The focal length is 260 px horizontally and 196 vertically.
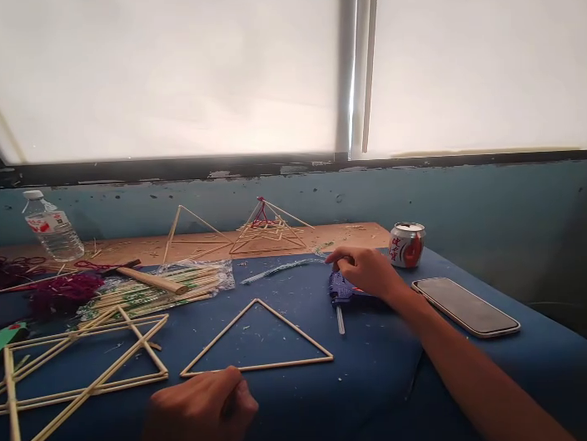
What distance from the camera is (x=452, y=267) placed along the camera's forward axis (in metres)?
0.54

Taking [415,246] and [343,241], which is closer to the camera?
[415,246]

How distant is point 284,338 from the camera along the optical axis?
14.10 inches

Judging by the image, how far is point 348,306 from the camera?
414mm

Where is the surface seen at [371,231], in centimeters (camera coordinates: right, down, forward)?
(23.0, 4.4, 77.9)

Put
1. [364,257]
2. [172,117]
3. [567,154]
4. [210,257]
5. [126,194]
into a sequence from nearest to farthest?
[364,257] < [210,257] < [172,117] < [126,194] < [567,154]

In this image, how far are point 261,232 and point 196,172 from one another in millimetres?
323

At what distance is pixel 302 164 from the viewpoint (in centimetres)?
79.5

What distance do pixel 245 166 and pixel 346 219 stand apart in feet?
1.36

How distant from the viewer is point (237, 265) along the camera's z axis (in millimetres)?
572

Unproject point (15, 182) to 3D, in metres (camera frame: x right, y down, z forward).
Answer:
(-0.760, -0.136, 0.728)

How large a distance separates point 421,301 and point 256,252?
15.42 inches

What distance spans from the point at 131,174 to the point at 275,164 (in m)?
0.41

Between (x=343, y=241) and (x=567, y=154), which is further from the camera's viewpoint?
(x=567, y=154)

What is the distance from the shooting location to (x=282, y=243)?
0.69 m

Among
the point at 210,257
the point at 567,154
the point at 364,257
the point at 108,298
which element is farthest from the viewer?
the point at 567,154

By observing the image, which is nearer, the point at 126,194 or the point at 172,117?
the point at 172,117

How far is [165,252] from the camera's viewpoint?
0.69 metres

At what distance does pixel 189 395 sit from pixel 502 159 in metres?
1.14

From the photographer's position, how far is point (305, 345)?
1.123 feet

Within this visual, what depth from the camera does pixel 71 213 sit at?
2.611 ft

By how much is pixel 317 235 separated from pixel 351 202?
235mm

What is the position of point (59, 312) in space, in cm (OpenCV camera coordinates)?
(-39.2, 20.5, 44.2)
